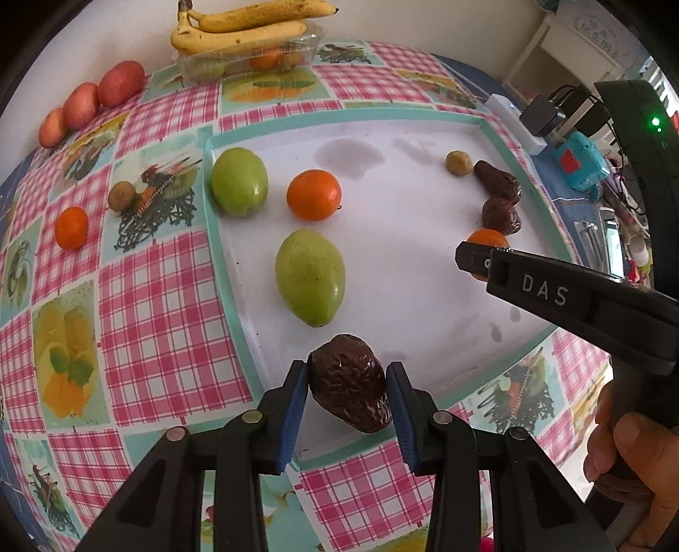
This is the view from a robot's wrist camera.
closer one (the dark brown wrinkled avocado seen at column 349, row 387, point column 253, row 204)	the dark brown wrinkled avocado seen at column 349, row 387
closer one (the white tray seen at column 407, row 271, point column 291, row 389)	point column 291, row 389
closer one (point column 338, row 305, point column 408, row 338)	point column 338, row 305
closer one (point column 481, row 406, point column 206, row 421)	point column 206, row 421
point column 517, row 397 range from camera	0.170m
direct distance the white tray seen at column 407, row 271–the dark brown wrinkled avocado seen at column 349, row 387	0.098m
